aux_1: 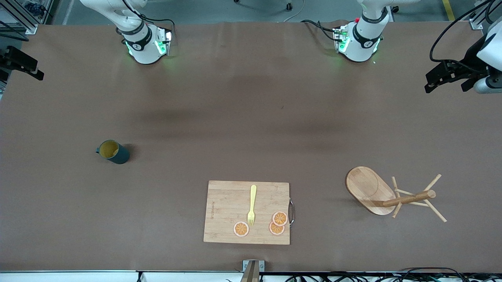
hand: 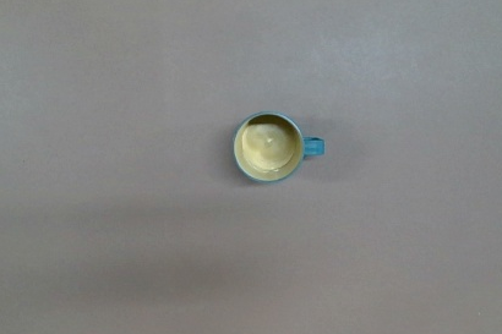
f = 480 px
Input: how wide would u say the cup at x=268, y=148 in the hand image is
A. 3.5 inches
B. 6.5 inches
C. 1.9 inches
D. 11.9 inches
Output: A. 3.5 inches
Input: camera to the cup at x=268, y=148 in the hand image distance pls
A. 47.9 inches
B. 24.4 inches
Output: B. 24.4 inches
